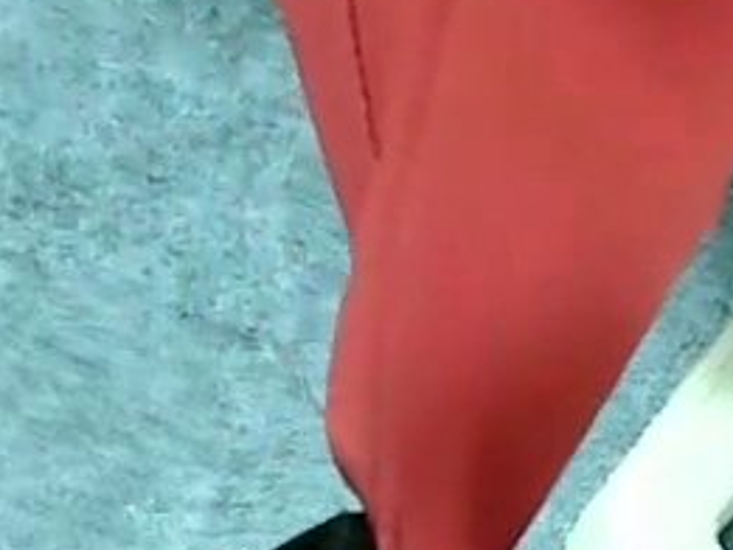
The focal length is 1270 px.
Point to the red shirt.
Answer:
[571, 57]

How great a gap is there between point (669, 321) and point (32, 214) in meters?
0.096

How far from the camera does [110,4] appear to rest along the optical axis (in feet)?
0.577

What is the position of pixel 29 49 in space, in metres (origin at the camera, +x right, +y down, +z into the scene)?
(-0.045, -0.030, 0.178)

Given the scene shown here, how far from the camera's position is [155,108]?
0.595 feet

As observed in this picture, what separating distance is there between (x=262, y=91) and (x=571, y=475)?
0.258 ft

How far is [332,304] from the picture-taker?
193mm

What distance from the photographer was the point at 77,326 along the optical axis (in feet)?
0.636

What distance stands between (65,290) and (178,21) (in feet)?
0.143

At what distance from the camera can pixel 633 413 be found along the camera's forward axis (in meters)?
0.200

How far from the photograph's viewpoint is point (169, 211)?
187mm

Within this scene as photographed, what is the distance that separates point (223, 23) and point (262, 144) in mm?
17

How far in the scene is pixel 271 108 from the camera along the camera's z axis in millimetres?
181

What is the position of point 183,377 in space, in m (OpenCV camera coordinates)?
(-0.028, 0.016, 0.197)

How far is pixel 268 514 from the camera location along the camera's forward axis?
20.7 centimetres
